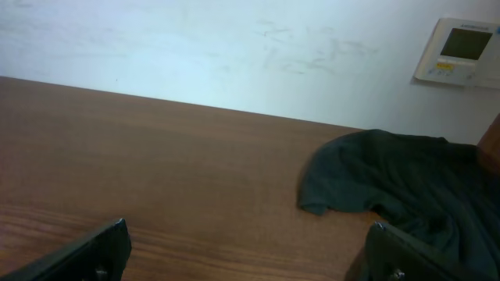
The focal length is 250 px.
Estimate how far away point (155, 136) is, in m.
0.478
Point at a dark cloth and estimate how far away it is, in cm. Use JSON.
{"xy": [412, 178], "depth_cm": 41.0}
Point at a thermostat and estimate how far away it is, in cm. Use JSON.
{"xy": [461, 58], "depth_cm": 51.5}
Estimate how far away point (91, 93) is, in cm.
61.7
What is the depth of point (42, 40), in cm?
57.9
